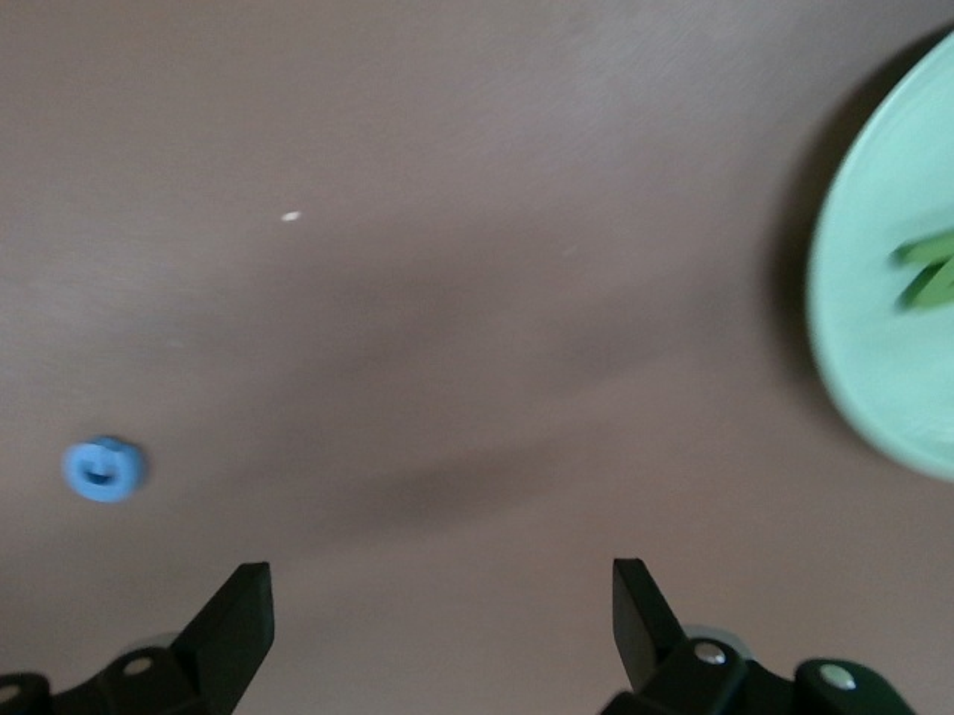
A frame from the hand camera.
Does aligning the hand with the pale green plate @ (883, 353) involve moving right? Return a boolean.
true
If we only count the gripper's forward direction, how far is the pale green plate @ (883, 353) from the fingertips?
9.5 centimeters.
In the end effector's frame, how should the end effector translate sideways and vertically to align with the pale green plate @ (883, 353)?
19.1 centimeters to the right and 5.2 centimeters up.
